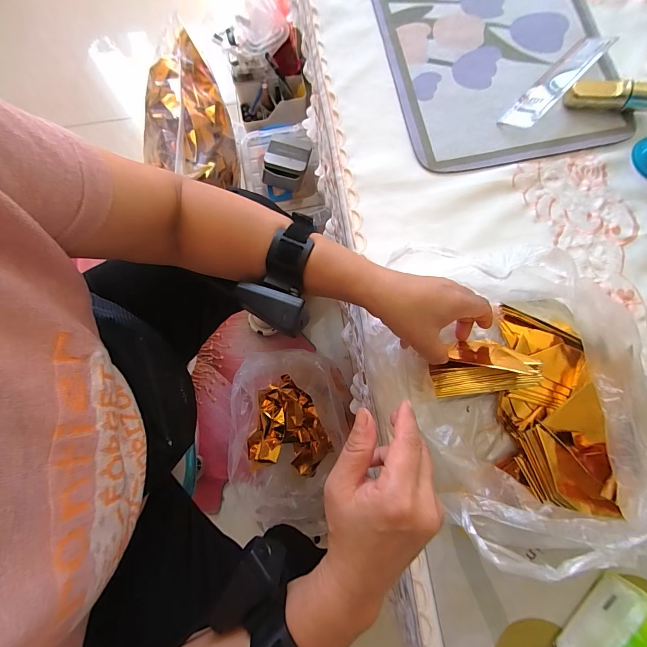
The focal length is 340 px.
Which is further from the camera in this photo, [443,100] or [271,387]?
[271,387]

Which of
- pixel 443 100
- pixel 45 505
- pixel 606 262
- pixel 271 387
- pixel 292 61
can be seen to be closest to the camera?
pixel 45 505

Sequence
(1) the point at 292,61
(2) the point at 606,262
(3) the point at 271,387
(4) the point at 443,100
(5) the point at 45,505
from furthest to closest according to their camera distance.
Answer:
(1) the point at 292,61
(3) the point at 271,387
(4) the point at 443,100
(2) the point at 606,262
(5) the point at 45,505

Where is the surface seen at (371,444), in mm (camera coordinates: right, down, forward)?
(34, 85, 239)

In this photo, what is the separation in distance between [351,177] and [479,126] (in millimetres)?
175

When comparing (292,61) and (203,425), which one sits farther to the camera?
(292,61)

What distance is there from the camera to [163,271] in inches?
18.56

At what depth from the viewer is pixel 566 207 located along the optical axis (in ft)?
1.352

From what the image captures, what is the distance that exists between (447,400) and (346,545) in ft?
0.633

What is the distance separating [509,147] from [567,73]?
0.127m

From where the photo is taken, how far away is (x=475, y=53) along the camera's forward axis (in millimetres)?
455

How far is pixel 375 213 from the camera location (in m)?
0.413

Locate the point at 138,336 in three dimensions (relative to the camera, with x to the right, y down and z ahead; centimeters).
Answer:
(-20.3, 1.5, 37.5)

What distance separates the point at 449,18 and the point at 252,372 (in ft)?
1.980

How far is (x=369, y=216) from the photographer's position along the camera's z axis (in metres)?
0.411

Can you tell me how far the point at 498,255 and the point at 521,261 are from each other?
0.084 feet

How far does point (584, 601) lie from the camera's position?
0.324 metres

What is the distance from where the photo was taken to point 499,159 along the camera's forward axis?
1.382ft

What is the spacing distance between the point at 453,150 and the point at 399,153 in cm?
6.6

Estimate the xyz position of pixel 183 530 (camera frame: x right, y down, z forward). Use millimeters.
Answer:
(-203, 300, 494)

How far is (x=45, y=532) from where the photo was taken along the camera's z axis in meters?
0.200

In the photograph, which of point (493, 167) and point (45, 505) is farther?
point (493, 167)

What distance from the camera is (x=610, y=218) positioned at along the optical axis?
0.409m
